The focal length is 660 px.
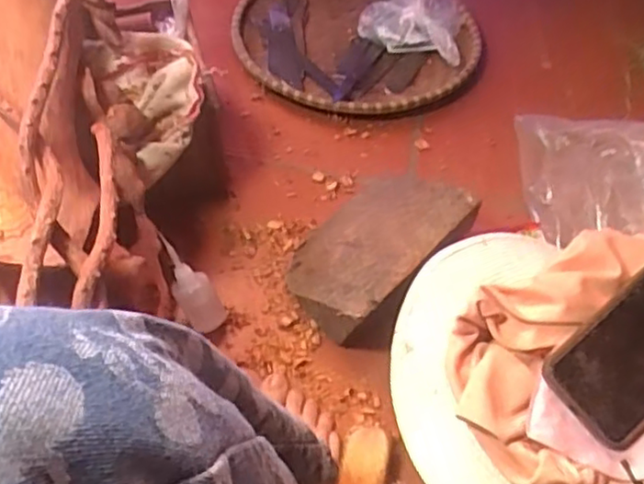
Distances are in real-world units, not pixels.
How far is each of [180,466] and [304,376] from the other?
463 millimetres

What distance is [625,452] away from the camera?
48.7 cm

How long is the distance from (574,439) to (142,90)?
19.16 inches

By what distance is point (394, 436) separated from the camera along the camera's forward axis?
1.948ft

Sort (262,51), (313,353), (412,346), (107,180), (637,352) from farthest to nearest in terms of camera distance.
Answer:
(262,51)
(313,353)
(412,346)
(637,352)
(107,180)

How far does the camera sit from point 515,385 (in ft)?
1.674

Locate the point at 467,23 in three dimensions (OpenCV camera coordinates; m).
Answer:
(0.202, -0.304, 0.923)

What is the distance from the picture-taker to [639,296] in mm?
519

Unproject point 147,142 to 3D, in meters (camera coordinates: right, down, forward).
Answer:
(-0.162, -0.092, 0.609)

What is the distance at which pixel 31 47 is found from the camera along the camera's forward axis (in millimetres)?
489

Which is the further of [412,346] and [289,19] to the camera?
[289,19]

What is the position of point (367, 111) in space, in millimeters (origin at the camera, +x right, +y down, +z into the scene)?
(57, -160, 815)

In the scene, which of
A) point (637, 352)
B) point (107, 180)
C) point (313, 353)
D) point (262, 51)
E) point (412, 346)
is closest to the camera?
point (107, 180)

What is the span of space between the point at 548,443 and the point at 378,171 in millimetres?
383

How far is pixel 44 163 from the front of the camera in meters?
0.421

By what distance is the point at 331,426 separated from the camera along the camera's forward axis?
0.600 metres

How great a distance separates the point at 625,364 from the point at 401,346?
0.572ft

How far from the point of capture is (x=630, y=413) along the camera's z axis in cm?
49.2

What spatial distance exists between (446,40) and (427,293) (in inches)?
16.71

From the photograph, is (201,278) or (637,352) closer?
(637,352)

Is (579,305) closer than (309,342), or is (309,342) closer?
(579,305)

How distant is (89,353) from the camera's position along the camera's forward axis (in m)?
0.163

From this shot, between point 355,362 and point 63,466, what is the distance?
51.0 centimetres
